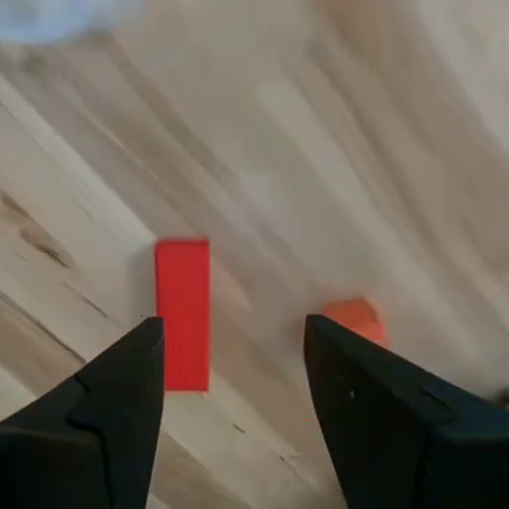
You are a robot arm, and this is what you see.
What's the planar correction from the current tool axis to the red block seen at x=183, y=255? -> Go 1.8 centimeters to the left and 3.2 centimeters down.
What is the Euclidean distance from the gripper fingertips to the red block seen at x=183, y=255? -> The red block seen at x=183, y=255 is 14.4 centimeters away.
